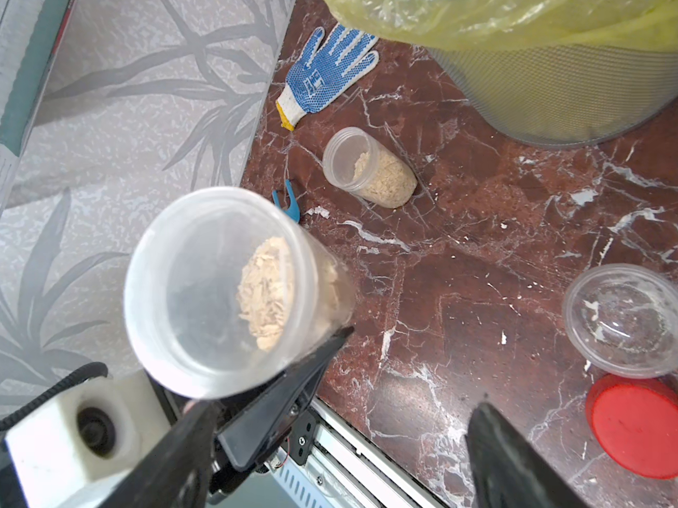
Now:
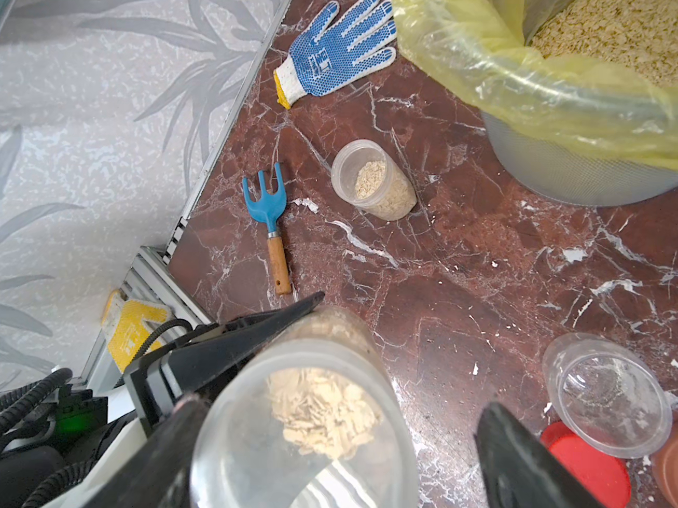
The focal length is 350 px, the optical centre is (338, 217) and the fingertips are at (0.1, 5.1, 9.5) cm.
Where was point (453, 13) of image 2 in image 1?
out of view
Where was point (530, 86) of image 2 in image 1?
out of view
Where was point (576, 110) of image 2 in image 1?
out of view
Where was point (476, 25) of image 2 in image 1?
out of view
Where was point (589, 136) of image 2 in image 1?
[480, 19]
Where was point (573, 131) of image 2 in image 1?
[466, 20]
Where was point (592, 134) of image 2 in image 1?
[481, 16]
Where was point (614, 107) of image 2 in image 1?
out of view
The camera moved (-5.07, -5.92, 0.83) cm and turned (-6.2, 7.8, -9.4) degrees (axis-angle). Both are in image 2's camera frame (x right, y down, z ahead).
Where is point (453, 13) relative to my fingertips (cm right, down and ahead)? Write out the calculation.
In image 1: out of view, so can't triangulate
Depth by eye ~ 17.0 cm
Right of the camera ~ 5.6 cm
Down from the camera ~ -9.3 cm
From the fingertips = (right, down, depth) - fingertips = (5.6, -9.3, 17.0) - (0.1, 5.1, 9.5) = (5.5, -14.4, 7.5) cm
Is that point where the fingertips would close? no
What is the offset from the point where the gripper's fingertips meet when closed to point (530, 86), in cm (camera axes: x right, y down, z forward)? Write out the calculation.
In image 1: out of view, so can't triangulate
Depth by eye ~ 15.0 cm
Right of the camera ~ 8.3 cm
Down from the camera ~ -5.3 cm
From the fingertips = (right, down, depth) - fingertips = (8.3, -5.3, 15.0) - (0.1, 5.1, 9.5) = (8.2, -10.4, 5.5) cm
Is that point where the fingertips would close? no
